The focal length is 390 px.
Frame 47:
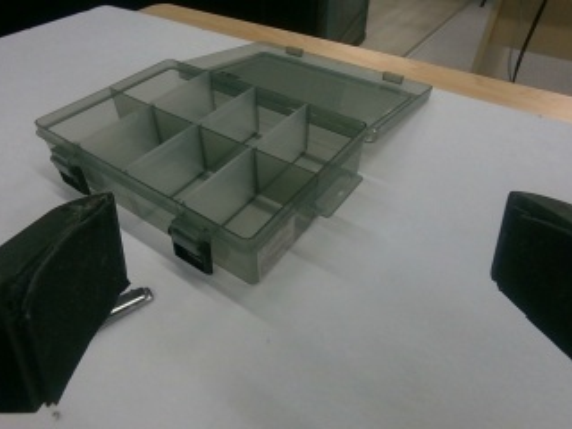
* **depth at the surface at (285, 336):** 198 mm
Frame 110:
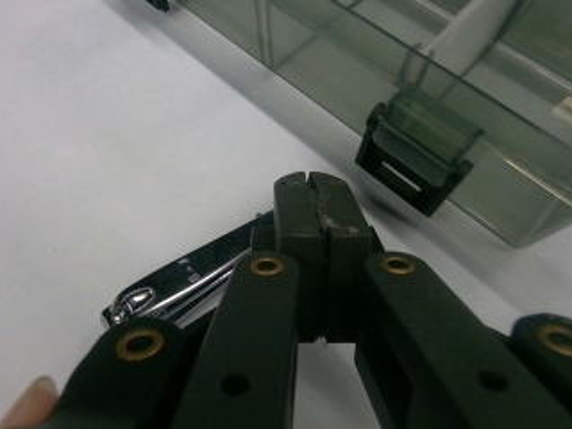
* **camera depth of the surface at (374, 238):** 84 mm
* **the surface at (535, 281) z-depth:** 106 mm
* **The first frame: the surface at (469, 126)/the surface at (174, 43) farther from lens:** the surface at (174, 43)
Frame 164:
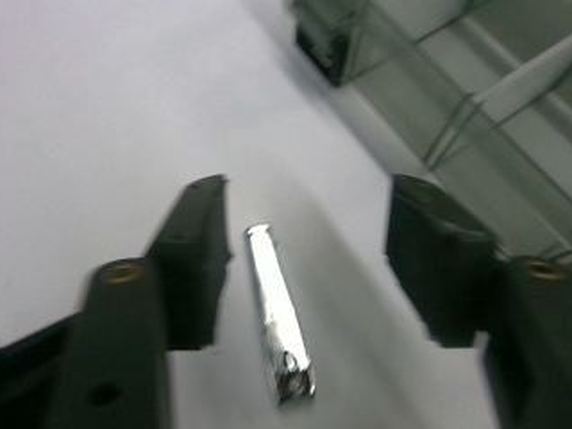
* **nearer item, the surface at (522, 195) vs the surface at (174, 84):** the surface at (522, 195)
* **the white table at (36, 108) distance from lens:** 155 mm
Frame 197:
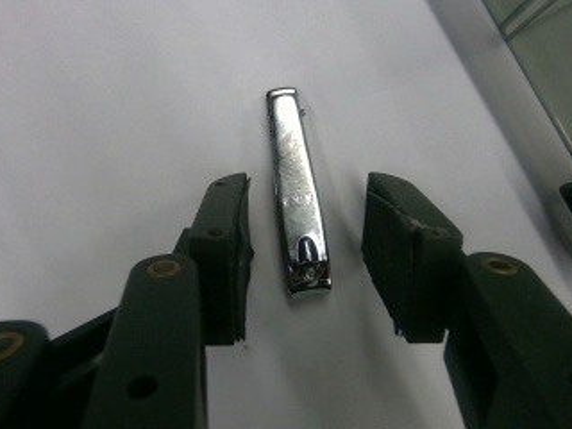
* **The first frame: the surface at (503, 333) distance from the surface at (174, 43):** 454 mm
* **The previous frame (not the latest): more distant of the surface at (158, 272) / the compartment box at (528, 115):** the compartment box at (528, 115)
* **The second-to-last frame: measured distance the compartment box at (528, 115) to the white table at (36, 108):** 195 mm
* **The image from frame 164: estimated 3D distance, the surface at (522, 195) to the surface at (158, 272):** 94 mm
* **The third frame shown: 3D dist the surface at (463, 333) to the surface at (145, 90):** 143 mm
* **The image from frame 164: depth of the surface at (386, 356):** 122 mm
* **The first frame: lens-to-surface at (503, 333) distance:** 198 mm
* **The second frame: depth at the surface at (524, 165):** 81 mm
